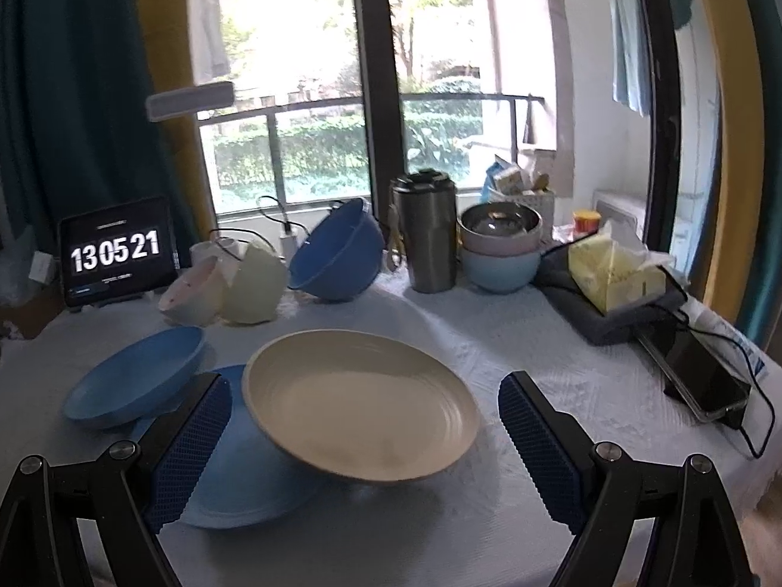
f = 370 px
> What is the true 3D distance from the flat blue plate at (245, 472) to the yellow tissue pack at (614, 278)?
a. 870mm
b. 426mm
b.
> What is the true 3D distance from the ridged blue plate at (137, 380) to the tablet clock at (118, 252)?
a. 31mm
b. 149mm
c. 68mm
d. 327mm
d.
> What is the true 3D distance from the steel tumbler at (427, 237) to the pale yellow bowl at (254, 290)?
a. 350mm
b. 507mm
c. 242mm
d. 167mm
c.
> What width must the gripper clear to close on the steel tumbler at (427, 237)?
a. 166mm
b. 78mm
b.
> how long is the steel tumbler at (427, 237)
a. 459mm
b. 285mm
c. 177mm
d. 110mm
c.
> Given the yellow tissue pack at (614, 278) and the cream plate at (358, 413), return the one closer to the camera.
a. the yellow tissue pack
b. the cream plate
b.
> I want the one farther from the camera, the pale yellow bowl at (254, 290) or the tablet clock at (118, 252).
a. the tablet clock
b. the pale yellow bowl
a.
